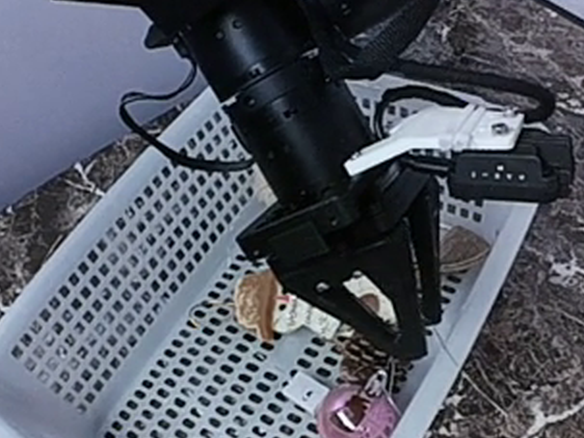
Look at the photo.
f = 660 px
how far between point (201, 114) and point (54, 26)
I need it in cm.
24.3 cm
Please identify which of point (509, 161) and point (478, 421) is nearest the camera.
Point (509, 161)
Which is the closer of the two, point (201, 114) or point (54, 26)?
Point (201, 114)
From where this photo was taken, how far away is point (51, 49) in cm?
62.9 cm
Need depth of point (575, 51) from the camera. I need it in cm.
60.6 cm
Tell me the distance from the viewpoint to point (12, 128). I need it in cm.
65.4 cm
